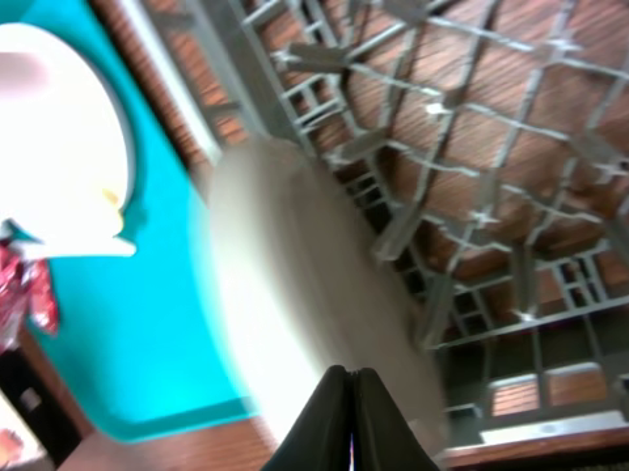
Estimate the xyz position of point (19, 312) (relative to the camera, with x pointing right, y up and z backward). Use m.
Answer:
(-0.312, -0.081, -0.475)

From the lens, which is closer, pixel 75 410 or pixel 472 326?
pixel 472 326

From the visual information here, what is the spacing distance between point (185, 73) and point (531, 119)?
19.1 centimetres

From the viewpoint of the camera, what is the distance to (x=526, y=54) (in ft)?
0.748

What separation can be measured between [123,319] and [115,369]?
2.92 inches

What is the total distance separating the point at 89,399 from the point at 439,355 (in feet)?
1.371

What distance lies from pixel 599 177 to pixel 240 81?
0.695 ft

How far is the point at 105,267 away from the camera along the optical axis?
1.419 feet

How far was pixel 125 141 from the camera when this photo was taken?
0.351m

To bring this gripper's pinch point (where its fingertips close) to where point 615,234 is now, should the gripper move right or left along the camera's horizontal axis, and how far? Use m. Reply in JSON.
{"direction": "right", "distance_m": 0.150}

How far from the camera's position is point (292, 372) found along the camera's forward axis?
15.4 cm

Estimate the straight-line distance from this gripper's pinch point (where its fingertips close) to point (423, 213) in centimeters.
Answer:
19.3

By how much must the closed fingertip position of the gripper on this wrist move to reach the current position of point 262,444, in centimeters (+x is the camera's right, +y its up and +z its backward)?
(-5.9, -17.6, -33.9)

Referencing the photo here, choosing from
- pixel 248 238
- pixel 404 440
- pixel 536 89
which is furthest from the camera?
pixel 536 89

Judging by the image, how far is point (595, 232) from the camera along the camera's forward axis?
0.782 ft

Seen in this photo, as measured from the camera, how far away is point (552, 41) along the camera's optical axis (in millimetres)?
220

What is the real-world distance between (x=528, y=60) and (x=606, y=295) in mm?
146

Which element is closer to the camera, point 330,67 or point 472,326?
point 330,67

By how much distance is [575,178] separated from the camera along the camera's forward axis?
234mm

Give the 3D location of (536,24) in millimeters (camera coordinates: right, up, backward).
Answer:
(122, 116, -221)

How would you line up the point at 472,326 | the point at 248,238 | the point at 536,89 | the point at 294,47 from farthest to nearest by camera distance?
the point at 472,326 → the point at 536,89 → the point at 294,47 → the point at 248,238

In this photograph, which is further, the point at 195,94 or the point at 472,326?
the point at 472,326

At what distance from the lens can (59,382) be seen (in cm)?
54.3

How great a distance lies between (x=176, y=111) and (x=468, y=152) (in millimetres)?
225

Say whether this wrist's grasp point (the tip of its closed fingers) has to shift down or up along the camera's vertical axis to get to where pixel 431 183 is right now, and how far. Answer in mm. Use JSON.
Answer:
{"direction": "up", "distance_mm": 68}

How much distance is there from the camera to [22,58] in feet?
1.079

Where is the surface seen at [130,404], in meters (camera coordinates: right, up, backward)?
(-0.205, -0.190, -0.493)
